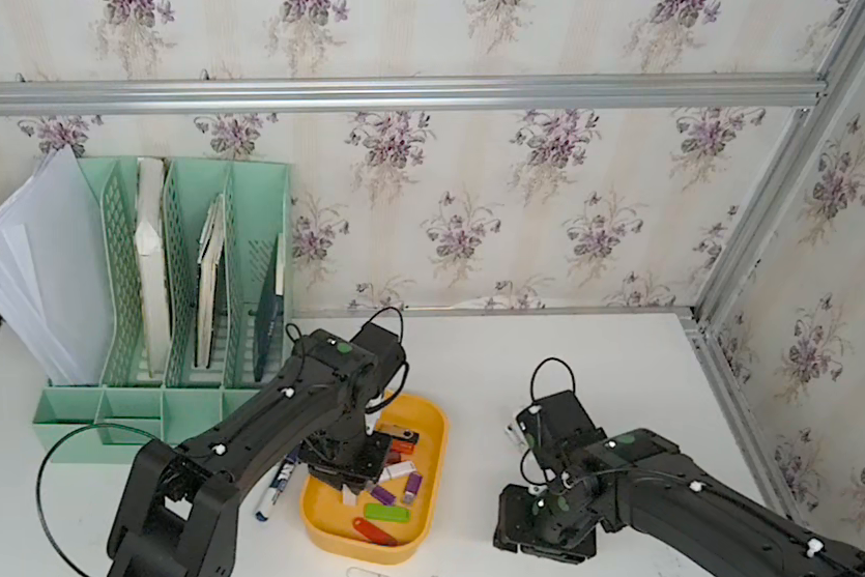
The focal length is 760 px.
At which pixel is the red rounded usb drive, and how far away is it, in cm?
(361, 524), 98.4 cm
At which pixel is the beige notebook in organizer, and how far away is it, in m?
(213, 235), 1.030 m
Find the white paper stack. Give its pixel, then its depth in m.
(42, 258), 0.965 m
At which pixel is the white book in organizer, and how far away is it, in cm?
(152, 231), 94.5 cm
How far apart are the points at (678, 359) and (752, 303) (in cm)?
13.7
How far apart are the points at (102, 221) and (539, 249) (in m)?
0.66
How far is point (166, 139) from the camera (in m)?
1.05
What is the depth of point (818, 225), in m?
1.02
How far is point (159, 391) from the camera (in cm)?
101.9
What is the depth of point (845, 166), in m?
0.97
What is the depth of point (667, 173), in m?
1.10
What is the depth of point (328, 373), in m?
0.72
